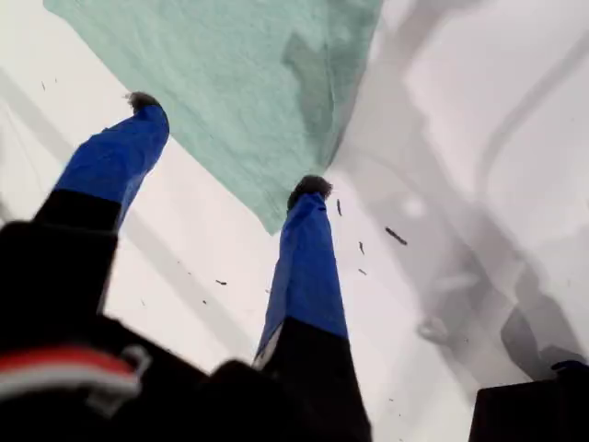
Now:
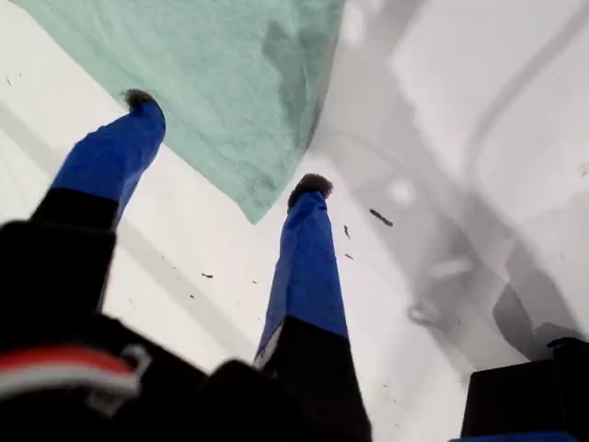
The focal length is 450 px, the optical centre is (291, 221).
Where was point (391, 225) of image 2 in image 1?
[405, 244]
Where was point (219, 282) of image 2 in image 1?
[233, 289]
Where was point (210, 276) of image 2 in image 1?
[224, 283]
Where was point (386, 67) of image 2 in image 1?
[408, 93]
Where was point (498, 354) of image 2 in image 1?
[503, 374]
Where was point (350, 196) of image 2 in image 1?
[365, 211]
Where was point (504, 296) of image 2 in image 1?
[512, 318]
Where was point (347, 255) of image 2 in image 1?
[360, 270]
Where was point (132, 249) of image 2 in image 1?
[149, 252]
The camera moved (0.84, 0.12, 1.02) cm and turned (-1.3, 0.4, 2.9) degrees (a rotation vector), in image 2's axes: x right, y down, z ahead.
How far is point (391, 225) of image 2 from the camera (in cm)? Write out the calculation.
Same point in image 1: (405, 244)
Lens distortion: small
Corrected for the turn = (405, 244) rotated by (1.3, -0.4, -2.9) degrees = (402, 228)
Shift in x = 402 - 391 = 11 px
Pixels from centre = 402 - 291 = 111 px
Depth = (focal length × move right - pixels from centre × move ahead) / shift = (450 × 0.84 - 111 × 1.02) / 11 = (378 - 113.22) / 11 = 264.78 / 11 = 24.1 cm
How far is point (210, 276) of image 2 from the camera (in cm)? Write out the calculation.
Same point in image 1: (224, 283)
Lens distortion: small
Corrected for the turn = (224, 283) rotated by (1.3, -0.4, -2.9) degrees = (224, 276)
Shift in x = 224 - 210 = 14 px
Pixels from centre = 224 - 291 = -67 px
Depth = (focal length × move right - pixels from centre × move ahead) / shift = (450 × 0.84 - (-67) × 1.02) / 14 = (378 - (-68.34)) / 14 = 446.34 / 14 = 31.9 cm
